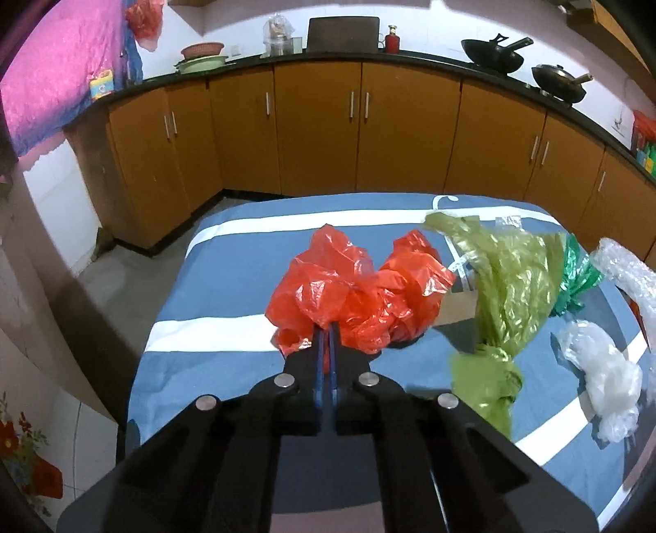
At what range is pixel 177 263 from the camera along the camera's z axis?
0.986 meters

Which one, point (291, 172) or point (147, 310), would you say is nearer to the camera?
point (147, 310)

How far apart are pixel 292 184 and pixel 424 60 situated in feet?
2.696

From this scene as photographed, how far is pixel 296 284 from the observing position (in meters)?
0.115

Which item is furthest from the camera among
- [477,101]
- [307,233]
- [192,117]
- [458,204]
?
[192,117]

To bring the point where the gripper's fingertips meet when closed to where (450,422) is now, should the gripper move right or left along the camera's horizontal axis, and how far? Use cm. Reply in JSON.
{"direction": "right", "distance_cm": 3.4}

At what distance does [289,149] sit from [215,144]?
431 mm

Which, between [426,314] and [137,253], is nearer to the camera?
[426,314]

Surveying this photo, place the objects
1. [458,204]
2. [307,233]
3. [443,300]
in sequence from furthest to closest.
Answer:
[458,204] → [307,233] → [443,300]

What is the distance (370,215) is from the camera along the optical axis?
0.274m

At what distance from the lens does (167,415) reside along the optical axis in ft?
0.361

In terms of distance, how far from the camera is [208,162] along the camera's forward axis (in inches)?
43.95

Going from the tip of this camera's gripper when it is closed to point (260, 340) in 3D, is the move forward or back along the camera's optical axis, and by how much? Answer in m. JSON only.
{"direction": "forward", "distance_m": 0.027}

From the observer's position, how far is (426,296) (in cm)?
12.2

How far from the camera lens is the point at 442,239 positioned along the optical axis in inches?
9.59

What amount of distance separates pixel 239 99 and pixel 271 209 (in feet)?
3.337

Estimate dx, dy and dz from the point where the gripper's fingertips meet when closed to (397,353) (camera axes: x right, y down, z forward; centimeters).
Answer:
(4.6, 2.1, 2.2)

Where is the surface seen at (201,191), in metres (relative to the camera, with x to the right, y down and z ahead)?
(-0.649, -0.383, 1.144)

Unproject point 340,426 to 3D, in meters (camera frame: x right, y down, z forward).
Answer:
(0.004, 0.045, 0.061)

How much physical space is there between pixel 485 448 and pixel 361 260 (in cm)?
9.8

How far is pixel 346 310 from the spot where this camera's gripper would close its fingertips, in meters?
0.022

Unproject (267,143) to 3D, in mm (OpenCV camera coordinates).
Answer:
(-276, -567, 1052)

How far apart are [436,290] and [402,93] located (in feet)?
3.041

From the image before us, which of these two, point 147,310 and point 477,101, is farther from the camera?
point 147,310

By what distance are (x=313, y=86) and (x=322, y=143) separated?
0.836 feet

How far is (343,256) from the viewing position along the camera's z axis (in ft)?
0.398

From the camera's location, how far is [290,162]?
1.086 m
